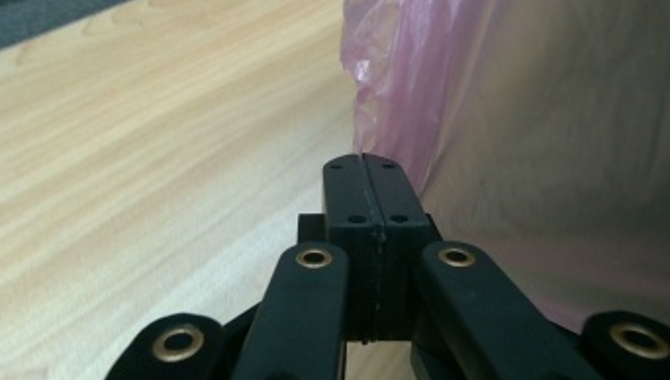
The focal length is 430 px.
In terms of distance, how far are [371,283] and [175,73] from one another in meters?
0.209

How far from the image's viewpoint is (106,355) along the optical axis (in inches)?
6.20

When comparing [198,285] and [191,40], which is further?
[191,40]

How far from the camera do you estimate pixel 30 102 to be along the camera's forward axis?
22.2 centimetres

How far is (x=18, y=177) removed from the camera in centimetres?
19.5

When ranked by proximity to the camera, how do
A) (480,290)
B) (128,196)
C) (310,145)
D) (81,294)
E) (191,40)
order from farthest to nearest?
(191,40) → (310,145) → (128,196) → (81,294) → (480,290)

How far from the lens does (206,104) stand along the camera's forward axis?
0.771ft

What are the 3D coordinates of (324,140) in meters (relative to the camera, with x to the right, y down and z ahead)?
(-0.006, -0.027, 0.231)

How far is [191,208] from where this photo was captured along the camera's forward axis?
0.197 m

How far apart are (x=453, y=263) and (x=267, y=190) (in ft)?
0.466

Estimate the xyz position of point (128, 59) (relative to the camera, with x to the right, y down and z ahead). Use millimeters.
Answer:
(-123, -78, 249)

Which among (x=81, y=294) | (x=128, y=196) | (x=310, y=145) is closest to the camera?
(x=81, y=294)

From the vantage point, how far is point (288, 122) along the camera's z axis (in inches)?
9.24

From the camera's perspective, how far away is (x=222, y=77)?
250 millimetres

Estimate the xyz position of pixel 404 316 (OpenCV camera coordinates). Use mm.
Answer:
(14, 26, 89)

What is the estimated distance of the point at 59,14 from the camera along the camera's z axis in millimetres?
1239

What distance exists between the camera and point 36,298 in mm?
166

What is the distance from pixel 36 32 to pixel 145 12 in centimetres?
121.1

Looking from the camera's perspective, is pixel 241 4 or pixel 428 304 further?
pixel 241 4

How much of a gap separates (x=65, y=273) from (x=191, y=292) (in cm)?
5.3

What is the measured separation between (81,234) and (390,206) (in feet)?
0.504

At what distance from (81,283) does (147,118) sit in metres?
0.093

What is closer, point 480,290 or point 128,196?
point 480,290
